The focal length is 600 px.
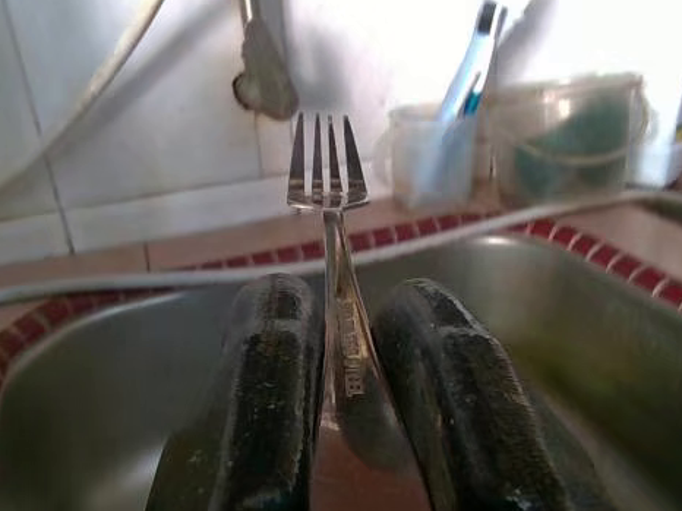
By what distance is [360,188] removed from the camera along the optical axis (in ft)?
0.548

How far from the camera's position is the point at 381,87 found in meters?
0.496

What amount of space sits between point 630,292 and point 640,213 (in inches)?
4.29

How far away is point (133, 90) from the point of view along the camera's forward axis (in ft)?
1.400

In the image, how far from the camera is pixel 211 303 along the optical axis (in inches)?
16.41

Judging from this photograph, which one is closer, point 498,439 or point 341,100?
point 498,439

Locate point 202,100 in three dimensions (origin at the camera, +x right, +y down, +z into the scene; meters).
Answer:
(-0.107, -0.120, 0.447)

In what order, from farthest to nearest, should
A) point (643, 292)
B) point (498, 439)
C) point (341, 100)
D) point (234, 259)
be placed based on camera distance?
point (341, 100)
point (234, 259)
point (643, 292)
point (498, 439)

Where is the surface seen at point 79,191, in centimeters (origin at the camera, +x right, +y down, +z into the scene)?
(-20.1, -5.0, 44.1)

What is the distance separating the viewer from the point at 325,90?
480 millimetres

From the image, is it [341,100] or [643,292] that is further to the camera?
[341,100]

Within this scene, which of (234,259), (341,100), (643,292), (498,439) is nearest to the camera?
(498,439)

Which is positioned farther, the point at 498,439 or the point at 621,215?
the point at 621,215

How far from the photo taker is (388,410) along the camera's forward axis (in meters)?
0.092

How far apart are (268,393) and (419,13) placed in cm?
47.4

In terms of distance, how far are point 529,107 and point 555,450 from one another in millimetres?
416

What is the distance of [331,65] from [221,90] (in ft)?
0.299

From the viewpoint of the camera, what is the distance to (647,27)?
47.5 centimetres

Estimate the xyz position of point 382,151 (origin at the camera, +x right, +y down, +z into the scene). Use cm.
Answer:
(3.4, -8.9, 50.6)

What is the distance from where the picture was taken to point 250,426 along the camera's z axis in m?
0.062

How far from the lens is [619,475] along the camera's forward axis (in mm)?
413

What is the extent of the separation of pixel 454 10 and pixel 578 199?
7.28 inches

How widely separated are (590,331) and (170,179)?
1.099 ft
